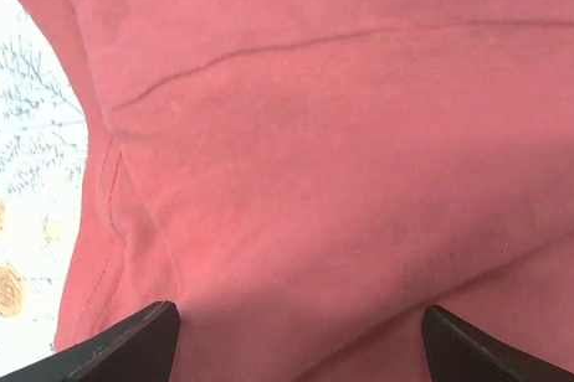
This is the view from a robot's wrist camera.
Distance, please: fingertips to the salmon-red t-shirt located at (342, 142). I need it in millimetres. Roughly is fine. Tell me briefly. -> My estimate: 57 millimetres.
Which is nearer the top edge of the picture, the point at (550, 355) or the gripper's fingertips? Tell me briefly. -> The gripper's fingertips are closer to the top edge than the point at (550, 355).
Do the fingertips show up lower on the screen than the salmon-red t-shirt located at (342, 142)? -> Yes.
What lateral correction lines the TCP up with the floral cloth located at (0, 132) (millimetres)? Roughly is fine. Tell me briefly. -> For the floral cloth: 146 millimetres to the left.
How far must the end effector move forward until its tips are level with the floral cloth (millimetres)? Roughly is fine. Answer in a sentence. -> I'd say 115 millimetres.
